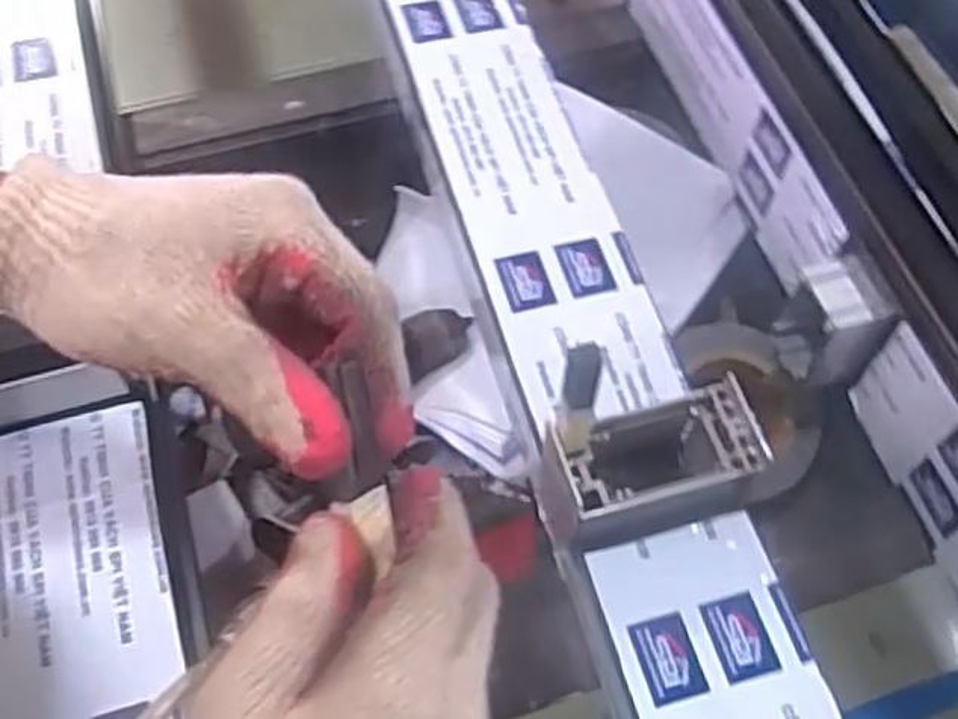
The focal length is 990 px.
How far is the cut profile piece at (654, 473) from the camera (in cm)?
54.0
